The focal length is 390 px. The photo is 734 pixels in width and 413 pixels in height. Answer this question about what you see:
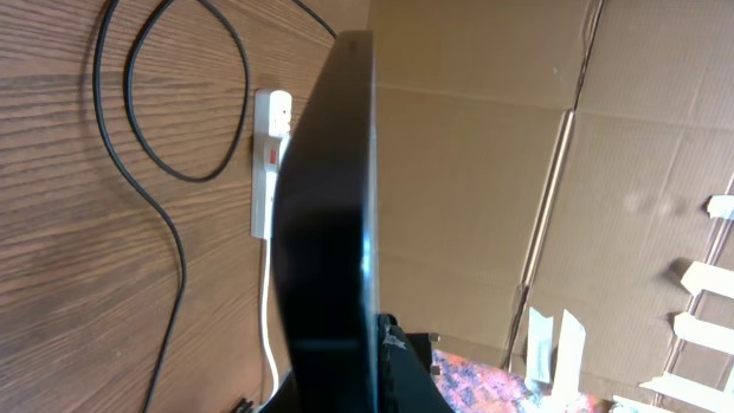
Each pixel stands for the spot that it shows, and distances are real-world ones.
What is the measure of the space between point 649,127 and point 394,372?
86.8cm

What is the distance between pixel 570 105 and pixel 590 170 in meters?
0.138

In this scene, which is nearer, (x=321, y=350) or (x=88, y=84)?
(x=321, y=350)

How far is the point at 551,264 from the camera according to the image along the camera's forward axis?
83.6 centimetres

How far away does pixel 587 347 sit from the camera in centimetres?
85.2

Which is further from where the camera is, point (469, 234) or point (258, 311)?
point (469, 234)

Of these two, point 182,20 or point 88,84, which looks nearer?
point 88,84

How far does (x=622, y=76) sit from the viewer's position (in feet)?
2.375

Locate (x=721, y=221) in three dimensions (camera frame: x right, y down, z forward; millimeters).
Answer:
(675, 29, 730)

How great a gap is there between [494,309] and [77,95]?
85.8cm

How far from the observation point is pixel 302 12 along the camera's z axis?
1.859 feet

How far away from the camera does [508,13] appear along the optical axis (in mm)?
756

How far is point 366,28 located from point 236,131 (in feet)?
1.600

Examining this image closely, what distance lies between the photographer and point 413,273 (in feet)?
3.048

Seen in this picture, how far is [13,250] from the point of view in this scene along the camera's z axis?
0.864 ft

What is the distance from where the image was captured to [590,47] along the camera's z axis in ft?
2.391

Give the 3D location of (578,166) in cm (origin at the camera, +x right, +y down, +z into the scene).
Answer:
(42.9, -8.2, 78.0)
